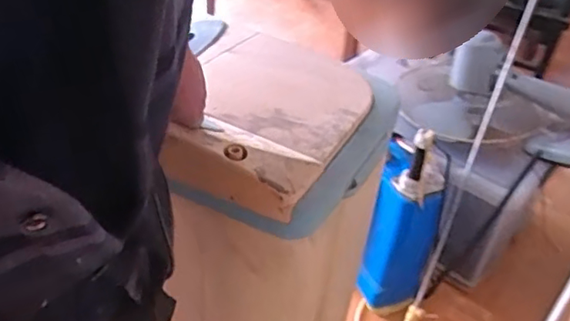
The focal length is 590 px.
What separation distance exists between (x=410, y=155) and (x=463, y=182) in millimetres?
213

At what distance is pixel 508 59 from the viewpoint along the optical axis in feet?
4.847

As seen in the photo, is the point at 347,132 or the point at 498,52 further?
the point at 498,52

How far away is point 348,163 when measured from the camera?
79.8 cm

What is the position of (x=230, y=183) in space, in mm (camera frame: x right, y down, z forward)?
(-65, 27, 709)

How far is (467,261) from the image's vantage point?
1493 mm

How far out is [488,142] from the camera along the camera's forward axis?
156.2 cm

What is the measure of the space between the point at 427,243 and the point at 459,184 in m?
0.174

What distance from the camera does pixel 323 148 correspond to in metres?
0.773

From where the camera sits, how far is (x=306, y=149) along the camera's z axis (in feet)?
2.501

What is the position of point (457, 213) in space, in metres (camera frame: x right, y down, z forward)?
(0.436, 0.133, 1.467)

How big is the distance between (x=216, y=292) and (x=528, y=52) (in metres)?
1.738

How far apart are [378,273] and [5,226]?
130.8cm

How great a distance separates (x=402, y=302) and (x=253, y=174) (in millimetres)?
1005

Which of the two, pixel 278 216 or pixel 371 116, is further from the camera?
pixel 371 116

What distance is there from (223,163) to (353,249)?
460 mm

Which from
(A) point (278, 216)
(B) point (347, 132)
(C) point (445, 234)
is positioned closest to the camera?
(A) point (278, 216)

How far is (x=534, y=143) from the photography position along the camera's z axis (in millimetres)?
1500

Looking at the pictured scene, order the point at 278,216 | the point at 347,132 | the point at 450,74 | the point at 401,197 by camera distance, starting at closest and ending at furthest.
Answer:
the point at 278,216, the point at 347,132, the point at 401,197, the point at 450,74

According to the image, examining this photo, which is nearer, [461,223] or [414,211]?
[414,211]

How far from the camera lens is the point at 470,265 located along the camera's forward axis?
4.909ft

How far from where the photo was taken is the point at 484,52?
1.551 m

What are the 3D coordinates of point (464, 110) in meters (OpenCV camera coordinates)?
(0.476, -0.131, 1.542)
